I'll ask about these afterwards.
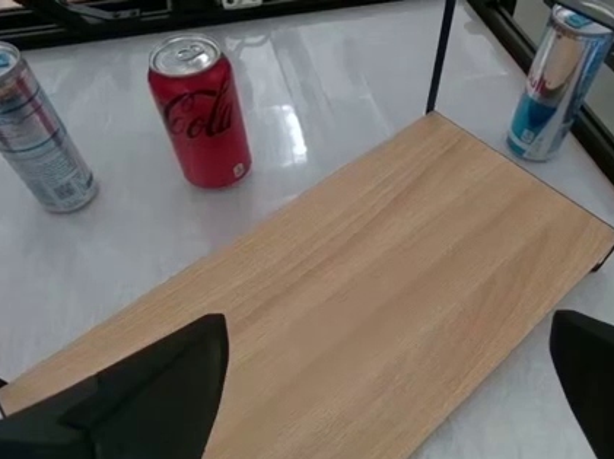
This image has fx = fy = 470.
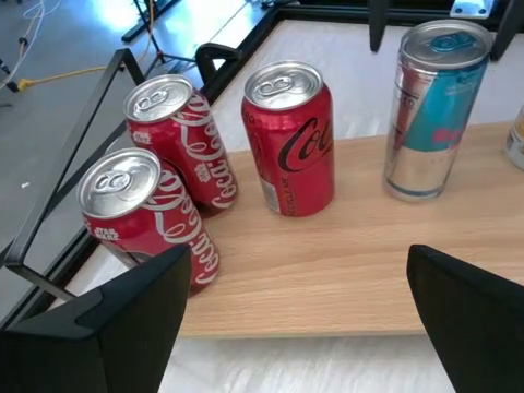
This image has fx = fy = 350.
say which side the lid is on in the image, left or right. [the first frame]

left

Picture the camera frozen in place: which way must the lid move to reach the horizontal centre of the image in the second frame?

right

